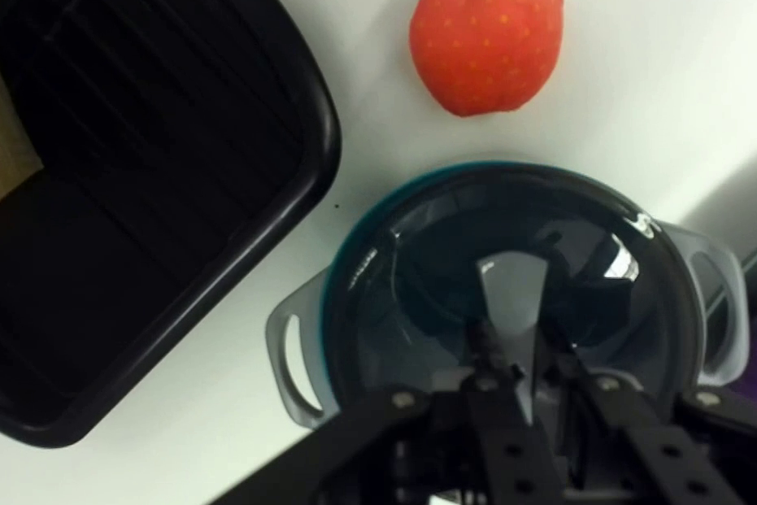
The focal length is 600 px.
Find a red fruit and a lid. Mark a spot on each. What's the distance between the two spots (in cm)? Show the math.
Red fruit: at (486, 49), depth ≈ 19.2 cm
Lid: at (437, 233), depth ≈ 17.9 cm
Gap in the image plane ≈ 6.3 cm
Depth gap = 19.2 - 17.9 = 1.3 cm
Straight-line distance = sqrt(gap in the image plane^2 + depth gap^2) = sqrt(6.3^2 + 1.3^2) = 6.4 cm
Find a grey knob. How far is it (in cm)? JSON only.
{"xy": [515, 285], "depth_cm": 17.2}
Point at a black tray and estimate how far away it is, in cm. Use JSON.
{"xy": [121, 233], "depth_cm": 28.1}
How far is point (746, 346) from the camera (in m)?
0.17
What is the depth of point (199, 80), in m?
0.25
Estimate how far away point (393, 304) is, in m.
0.19
